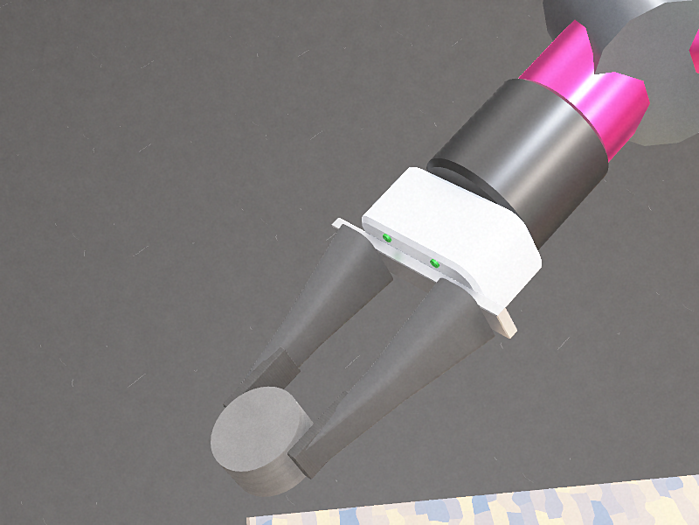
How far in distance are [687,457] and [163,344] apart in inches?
34.62

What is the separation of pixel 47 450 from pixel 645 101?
158.9 centimetres

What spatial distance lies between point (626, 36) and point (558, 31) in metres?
0.064

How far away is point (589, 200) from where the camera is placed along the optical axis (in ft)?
8.435

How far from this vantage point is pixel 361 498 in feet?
6.476

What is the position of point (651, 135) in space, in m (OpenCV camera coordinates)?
(0.152, -0.064, 0.667)

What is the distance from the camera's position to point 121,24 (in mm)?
3207

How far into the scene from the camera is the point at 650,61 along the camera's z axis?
0.640 m

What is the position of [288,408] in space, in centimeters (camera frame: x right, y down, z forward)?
(-2.8, 6.6, 60.3)

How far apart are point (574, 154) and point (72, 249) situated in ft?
6.422

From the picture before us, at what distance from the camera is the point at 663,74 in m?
0.646

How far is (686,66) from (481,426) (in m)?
1.486

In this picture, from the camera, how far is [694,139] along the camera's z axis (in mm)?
2737

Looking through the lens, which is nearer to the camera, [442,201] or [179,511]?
[442,201]

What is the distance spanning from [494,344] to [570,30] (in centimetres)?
160.7

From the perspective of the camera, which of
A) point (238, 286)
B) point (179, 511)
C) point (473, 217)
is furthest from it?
point (238, 286)

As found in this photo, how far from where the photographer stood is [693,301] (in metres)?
2.321

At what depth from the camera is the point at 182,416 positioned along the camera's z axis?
2.122 meters

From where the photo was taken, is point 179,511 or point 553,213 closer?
point 553,213

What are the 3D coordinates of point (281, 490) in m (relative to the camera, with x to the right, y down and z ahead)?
(-0.031, 0.103, 0.603)

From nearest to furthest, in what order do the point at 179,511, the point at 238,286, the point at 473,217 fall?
the point at 473,217 → the point at 179,511 → the point at 238,286

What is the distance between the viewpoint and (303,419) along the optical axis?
602mm

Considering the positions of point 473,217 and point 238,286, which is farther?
point 238,286
